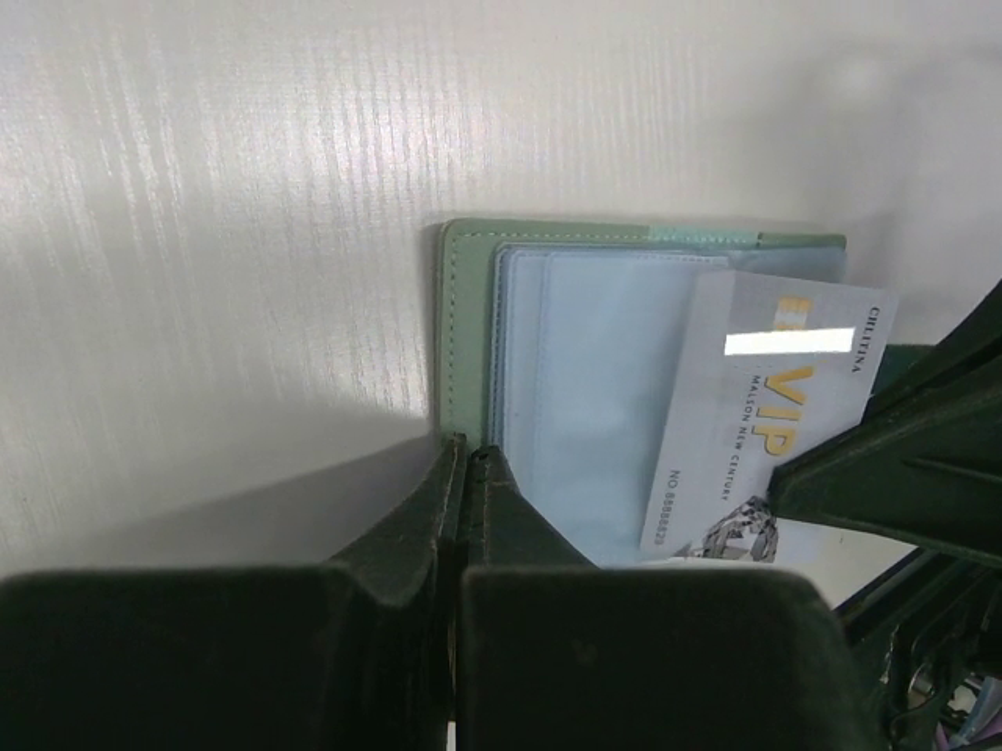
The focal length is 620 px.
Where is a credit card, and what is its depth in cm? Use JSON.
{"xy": [761, 454], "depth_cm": 17.2}
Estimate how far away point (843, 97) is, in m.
0.213
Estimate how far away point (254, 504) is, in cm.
12.6
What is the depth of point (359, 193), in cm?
12.7
